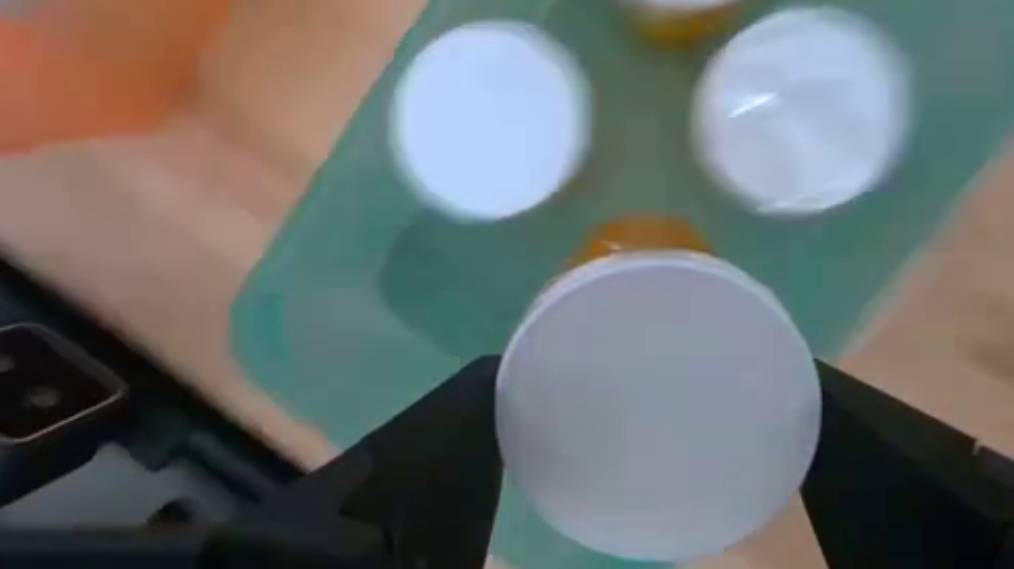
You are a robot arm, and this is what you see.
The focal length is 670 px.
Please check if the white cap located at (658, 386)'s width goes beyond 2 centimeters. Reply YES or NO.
YES.
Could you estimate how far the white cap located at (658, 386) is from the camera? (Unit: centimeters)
9.0
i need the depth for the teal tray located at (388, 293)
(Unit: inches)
9.1
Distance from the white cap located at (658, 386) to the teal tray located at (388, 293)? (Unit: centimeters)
16.3
